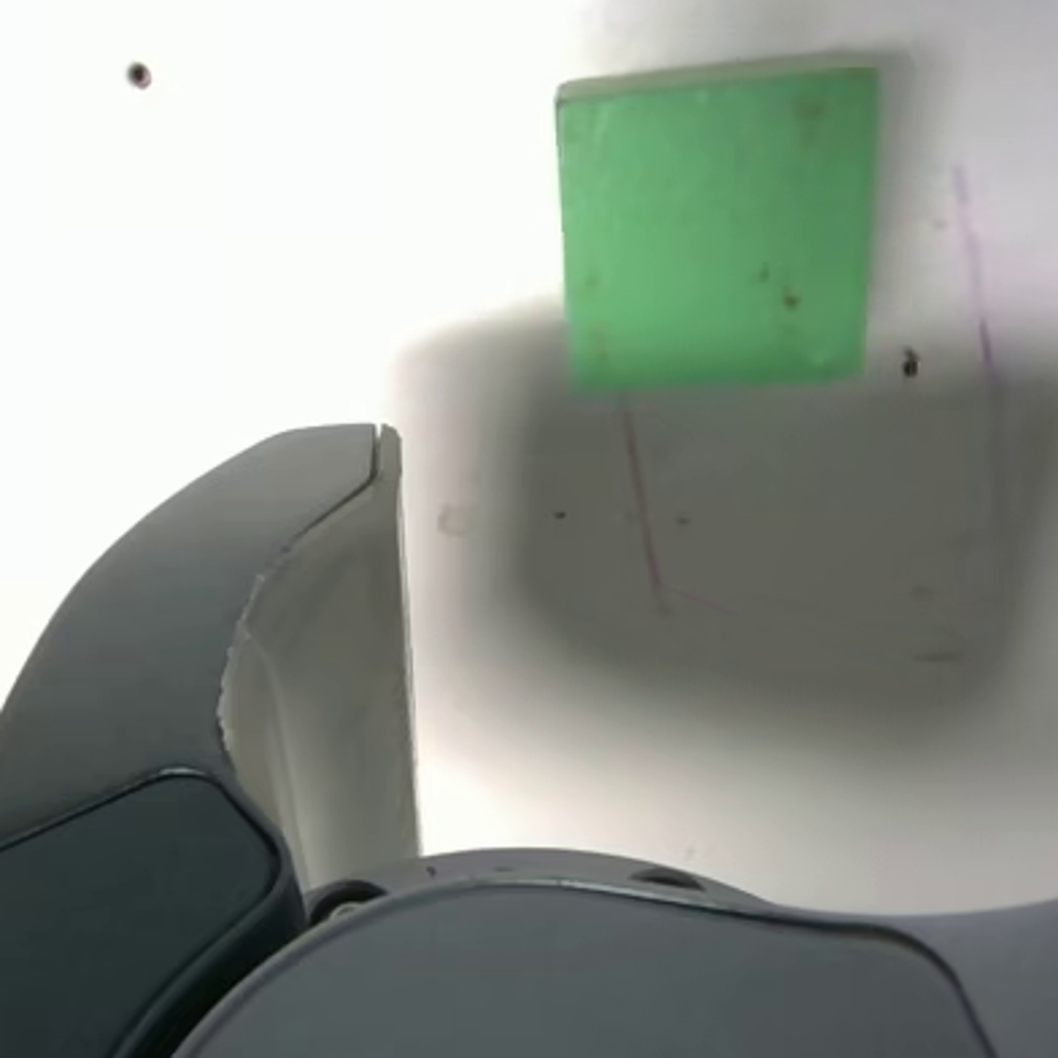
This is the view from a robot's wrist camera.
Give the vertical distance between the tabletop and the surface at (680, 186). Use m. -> It's 0.039 m up.
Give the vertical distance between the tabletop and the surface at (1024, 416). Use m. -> It's 0.000 m up.
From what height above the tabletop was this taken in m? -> It's 0.189 m up.
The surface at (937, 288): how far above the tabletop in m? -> Its height is 0.000 m.
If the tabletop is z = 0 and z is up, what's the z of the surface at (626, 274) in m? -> It's 0.039 m up.
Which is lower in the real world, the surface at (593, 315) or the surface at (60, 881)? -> It's the surface at (593, 315).
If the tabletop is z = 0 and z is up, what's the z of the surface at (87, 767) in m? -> Its height is 0.132 m.
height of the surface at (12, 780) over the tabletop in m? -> It's 0.133 m up.
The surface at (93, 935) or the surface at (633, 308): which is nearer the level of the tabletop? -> It's the surface at (633, 308).
